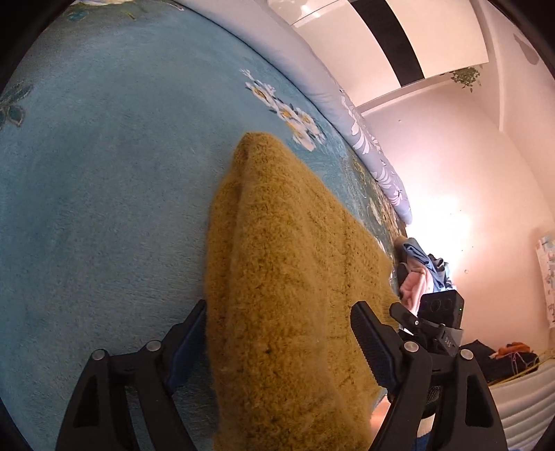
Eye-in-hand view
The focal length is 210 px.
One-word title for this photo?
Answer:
Bedroom
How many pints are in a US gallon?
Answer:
Eight pints
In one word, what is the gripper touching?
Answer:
Cloth
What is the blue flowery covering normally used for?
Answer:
It is used to cover a bed.
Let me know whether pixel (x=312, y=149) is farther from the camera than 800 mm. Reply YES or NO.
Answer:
NO
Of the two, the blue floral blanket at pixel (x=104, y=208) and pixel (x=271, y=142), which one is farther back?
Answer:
That's pixel (x=271, y=142).
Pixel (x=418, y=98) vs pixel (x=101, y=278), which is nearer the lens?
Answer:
Pixel (x=101, y=278) is closer to the camera.
